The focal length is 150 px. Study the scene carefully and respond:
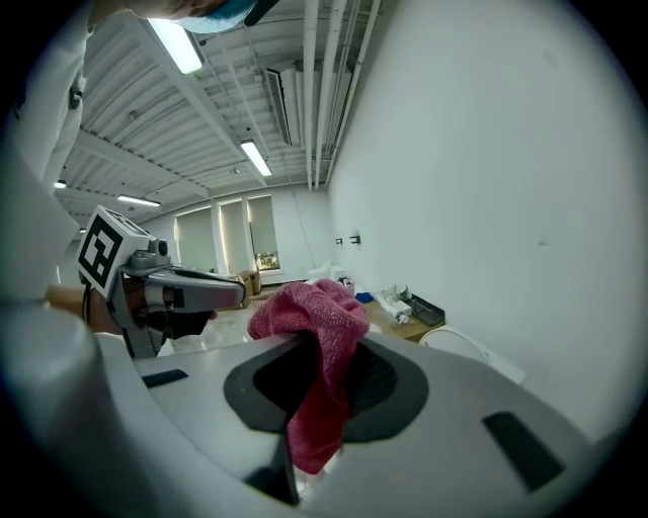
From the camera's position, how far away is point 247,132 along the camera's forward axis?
6.048 ft

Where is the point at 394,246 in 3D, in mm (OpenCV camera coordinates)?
(506, -62, 1107)

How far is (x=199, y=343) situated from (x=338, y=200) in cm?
326.4

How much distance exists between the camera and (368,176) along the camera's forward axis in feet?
4.531

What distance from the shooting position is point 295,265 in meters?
4.041

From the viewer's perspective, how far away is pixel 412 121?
2.034 ft

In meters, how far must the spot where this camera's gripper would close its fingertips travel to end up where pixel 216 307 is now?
0.115

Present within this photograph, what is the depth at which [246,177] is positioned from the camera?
3298mm

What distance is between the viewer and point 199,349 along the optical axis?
56.99 inches

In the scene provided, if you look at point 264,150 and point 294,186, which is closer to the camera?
point 264,150

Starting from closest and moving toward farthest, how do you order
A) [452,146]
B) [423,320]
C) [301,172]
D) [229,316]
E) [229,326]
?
1. [452,146]
2. [423,320]
3. [229,326]
4. [229,316]
5. [301,172]

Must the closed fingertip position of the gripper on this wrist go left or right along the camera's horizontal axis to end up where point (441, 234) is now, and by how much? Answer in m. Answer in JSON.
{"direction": "right", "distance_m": 0.551}

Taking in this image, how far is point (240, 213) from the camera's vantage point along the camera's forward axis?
3.771m

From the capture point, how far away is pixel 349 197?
210.2 cm

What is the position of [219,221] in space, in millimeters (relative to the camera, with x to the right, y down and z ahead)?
(-2969, -918, 3646)

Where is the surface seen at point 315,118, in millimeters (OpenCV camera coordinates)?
(-152, -1696, 1541)

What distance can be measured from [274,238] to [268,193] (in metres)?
1.226

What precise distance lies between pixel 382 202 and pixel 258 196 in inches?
144.68

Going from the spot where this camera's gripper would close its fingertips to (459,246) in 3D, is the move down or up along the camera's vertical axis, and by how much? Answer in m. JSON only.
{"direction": "up", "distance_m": 0.088}

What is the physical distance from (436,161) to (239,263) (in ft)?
14.633

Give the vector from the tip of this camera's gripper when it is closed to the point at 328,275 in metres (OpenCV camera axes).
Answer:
(0.026, 0.353, 2.802)

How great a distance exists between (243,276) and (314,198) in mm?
2610

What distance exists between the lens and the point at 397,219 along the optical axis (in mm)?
1011

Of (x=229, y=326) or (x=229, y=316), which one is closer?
(x=229, y=326)

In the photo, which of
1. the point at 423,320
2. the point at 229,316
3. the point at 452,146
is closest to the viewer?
the point at 452,146

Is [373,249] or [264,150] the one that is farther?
[264,150]

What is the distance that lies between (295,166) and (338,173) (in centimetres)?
133.8
